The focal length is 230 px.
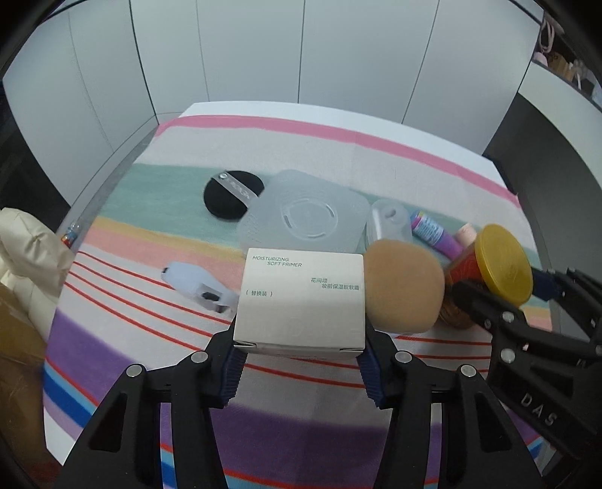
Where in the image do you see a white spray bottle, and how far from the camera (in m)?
(192, 282), 0.122 m

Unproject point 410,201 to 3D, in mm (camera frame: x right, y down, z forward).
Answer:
(112, -53, 209)

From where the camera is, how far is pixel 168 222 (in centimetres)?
18.0

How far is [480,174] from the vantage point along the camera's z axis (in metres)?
0.255

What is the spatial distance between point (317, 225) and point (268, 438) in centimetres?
14.6

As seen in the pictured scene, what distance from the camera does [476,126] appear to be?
0.676m

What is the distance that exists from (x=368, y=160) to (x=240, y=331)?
22.4 centimetres

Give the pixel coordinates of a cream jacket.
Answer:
[26, 256]

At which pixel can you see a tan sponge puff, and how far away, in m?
(403, 286), 0.130 m

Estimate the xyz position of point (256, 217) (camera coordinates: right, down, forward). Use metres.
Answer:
(-0.030, -0.025, 0.156)

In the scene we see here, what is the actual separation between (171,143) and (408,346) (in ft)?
1.085

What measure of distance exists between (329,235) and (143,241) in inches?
6.19

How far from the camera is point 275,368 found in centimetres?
13.3

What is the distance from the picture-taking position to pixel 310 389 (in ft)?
0.417

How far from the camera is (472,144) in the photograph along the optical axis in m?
0.760

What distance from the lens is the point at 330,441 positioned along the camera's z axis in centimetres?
11.0

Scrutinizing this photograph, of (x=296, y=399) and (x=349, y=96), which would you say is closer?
(x=296, y=399)

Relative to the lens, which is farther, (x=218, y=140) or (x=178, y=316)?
(x=218, y=140)

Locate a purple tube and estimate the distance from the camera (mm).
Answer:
(433, 230), 173 mm

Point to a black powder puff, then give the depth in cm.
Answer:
(226,198), 18.0 cm

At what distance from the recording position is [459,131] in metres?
0.740

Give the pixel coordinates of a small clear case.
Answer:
[388,222]

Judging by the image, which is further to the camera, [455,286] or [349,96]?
[349,96]
